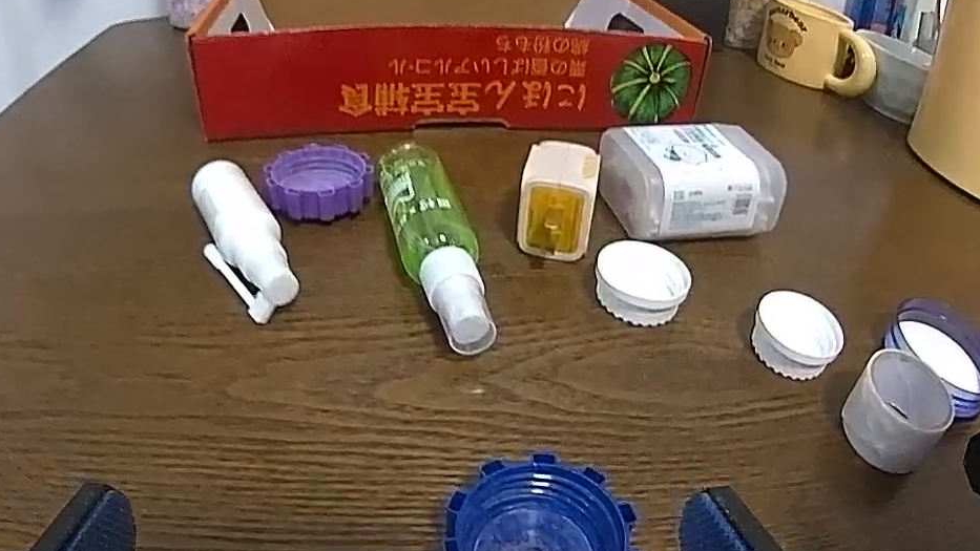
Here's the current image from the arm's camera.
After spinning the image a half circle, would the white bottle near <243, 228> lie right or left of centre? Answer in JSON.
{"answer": "right"}

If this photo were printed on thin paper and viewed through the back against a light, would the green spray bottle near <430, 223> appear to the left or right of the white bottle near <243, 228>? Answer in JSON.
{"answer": "left"}

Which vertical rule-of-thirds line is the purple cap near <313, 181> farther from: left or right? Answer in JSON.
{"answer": "right"}

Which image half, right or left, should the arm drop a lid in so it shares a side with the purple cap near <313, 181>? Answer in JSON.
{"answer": "left"}

